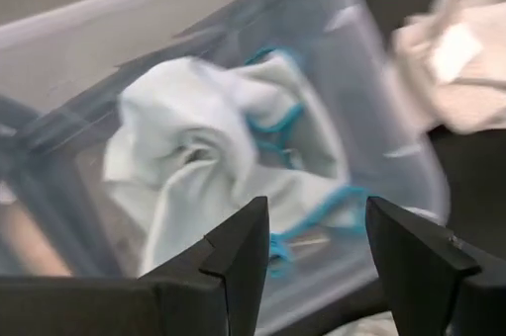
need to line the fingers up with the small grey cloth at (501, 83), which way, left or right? Right.
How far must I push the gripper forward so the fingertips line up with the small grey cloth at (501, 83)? About 218 mm.
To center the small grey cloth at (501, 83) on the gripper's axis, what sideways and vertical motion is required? 193 mm right, 22 mm up.
